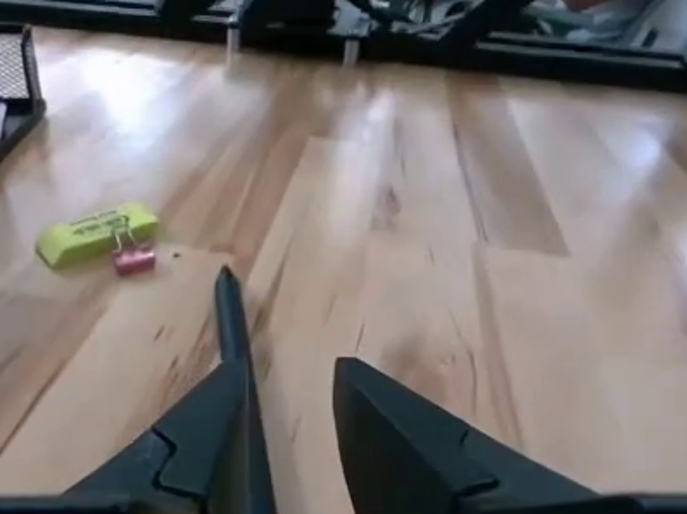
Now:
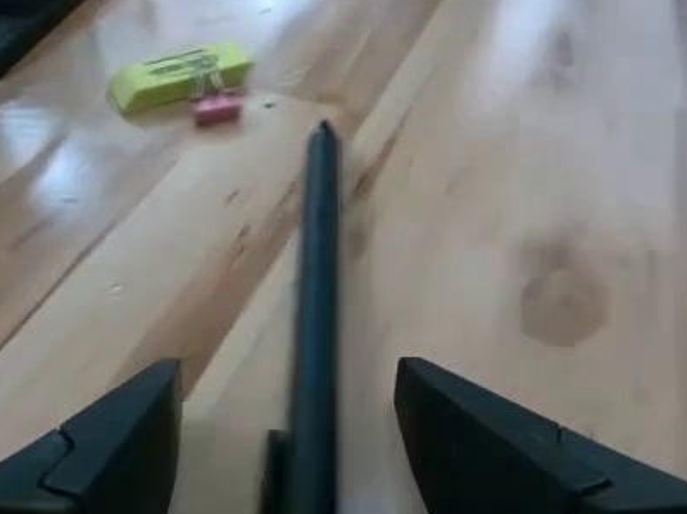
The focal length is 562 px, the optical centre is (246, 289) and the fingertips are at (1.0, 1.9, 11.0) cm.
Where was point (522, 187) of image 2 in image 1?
[376, 310]
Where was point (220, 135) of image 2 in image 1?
[139, 283]
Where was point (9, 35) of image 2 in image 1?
out of view
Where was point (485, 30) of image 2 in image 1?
[332, 188]
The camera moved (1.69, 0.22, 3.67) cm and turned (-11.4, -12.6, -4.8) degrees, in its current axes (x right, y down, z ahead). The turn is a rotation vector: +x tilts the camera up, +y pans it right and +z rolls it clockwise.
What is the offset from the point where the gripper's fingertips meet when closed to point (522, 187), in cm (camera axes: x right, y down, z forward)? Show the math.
In image 1: (376, 310)
Lens distortion: small
With the camera's turn undone = (376, 310) rotated by (11.4, 12.6, 4.8) degrees = (521, 212)
Disparity in y = 212 - 187 = 25 px
Pixels from centre = 212 - 289 = -77 px
Depth = (focal length * move down - pixels from centre * move ahead) / disparity = (562 * 0.22 - (-77) * 3.67) / 25 = (123.64 - (-282.59)) / 25 = 406.23 / 25 = 16.2 cm
Right of the camera = (x - centre x) * depth / focal length = (522 - 246) * 16.2 / 562 = 8.0 cm
Down from the camera = (y - centre y) * depth / focal length = (187 - 289) * 16.2 / 562 = -2.9 cm
From the fingertips = (right, down, depth) - fingertips = (8.0, -2.9, 16.2) - (1.0, 1.9, 11.0) = (7.0, -4.8, 5.2) cm
Is that point where the fingertips would close? no
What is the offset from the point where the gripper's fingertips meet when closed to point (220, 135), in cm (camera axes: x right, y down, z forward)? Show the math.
In image 1: (139, 283)
Lens distortion: small
With the camera's turn undone = (139, 283) rotated by (11.4, 12.6, 4.8) degrees = (269, 166)
Disparity in x = 269 - 220 = 49 px
Pixels from centre = 269 - 246 = 23 px
Depth = (focal length * move right - pixels from centre * move ahead) / disparity = (562 * 1.69 - 23 * 3.67) / 49 = (949.78 - 84.41) / 49 = 865.37 / 49 = 17.7 cm
Right of the camera = (x - centre x) * depth / focal length = (220 - 246) * 17.7 / 562 = -0.8 cm
Down from the camera = (y - centre y) * depth / focal length = (135 - 289) * 17.7 / 562 = -4.9 cm
From the fingertips = (right, down, depth) - fingertips = (-0.8, -4.9, 17.7) - (1.0, 1.9, 11.0) = (-1.8, -6.8, 6.7) cm
Is that point where the fingertips would close? no
